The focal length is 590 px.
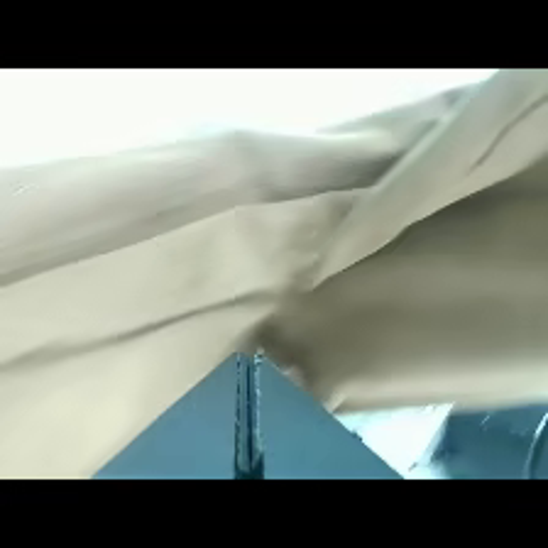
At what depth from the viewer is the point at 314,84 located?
13.24 inches

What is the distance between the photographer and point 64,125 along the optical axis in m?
0.24

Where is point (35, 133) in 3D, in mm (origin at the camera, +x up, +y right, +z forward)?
(60, -88, 234)

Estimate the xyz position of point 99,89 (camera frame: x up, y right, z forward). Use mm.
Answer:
(83, -66, 250)

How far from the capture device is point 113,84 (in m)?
0.25

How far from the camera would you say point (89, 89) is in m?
0.25

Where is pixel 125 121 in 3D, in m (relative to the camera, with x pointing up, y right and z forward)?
(0.072, -0.057, 0.260)

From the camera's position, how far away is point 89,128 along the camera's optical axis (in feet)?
0.82

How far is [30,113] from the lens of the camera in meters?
0.23

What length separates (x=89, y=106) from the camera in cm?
24.8

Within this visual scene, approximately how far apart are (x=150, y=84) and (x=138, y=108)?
0.044 ft

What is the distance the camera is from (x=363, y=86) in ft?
1.19

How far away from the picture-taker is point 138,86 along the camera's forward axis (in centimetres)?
26.3
